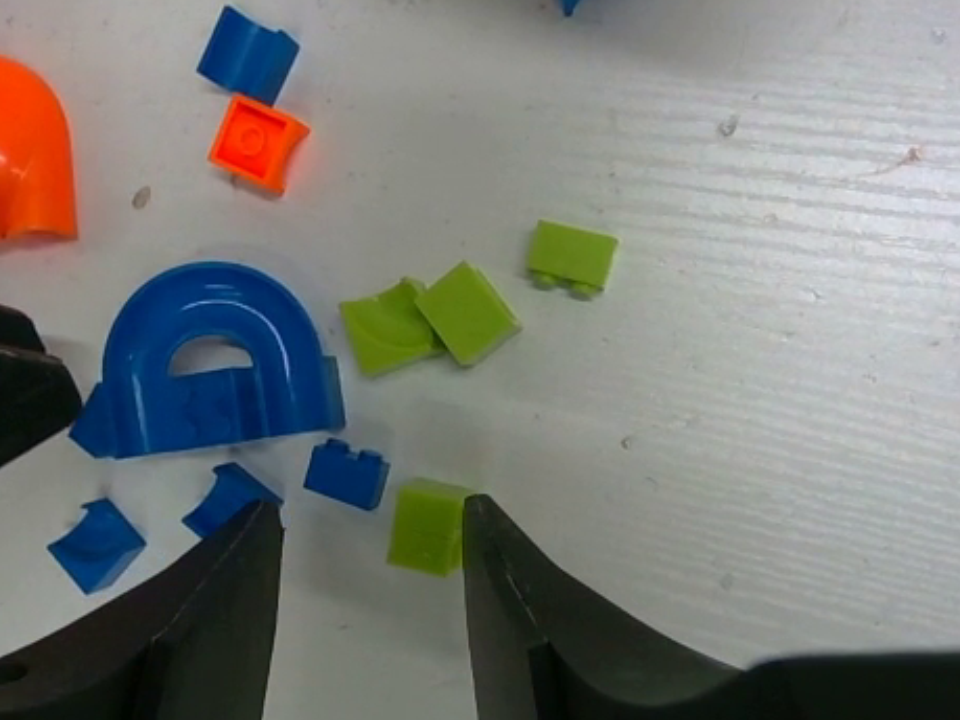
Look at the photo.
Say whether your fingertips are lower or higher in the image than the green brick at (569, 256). Lower
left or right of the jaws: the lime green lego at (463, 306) Right
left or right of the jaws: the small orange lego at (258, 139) Left
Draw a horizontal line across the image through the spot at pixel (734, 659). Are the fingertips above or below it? Above
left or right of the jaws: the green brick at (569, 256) Right
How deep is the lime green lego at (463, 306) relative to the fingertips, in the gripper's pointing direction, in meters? About 0.038 m
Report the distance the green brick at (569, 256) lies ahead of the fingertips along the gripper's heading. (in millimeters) About 45 mm
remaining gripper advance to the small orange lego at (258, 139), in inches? About 3.1 in
